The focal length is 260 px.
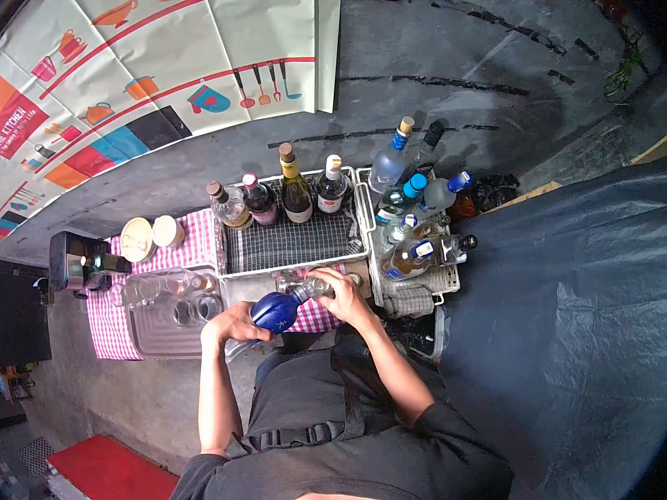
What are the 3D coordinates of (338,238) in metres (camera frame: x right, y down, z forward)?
(0.015, -0.032, 0.734)

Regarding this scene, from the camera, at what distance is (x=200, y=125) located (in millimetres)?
403

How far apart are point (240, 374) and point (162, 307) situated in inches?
32.14

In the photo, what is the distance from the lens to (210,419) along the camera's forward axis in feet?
1.105

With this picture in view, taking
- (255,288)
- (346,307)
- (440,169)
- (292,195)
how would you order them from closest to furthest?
1. (346,307)
2. (292,195)
3. (255,288)
4. (440,169)

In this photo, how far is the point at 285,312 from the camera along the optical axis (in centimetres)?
48.7

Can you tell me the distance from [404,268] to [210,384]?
0.465 m

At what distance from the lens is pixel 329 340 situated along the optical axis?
1.296 metres

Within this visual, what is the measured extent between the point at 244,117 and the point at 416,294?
57.8 cm

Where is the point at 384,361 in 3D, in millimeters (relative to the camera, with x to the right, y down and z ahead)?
(100, 215, 456)

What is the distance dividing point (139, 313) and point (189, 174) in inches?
21.18

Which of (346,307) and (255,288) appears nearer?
(346,307)

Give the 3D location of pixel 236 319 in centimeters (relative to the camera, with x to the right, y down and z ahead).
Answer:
(-17.5, 12.7, 43.2)

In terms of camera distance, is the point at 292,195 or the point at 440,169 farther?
the point at 440,169

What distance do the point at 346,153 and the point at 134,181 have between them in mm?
574

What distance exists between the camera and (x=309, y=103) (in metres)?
0.419

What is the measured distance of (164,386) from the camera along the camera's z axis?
128.2 centimetres

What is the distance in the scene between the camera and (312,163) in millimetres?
649

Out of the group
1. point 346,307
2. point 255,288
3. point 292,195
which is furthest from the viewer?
point 255,288

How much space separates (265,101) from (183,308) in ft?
2.095

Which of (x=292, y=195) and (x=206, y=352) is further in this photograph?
(x=292, y=195)

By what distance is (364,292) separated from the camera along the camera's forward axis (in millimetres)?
708

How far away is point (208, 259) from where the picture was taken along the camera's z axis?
75.1 cm
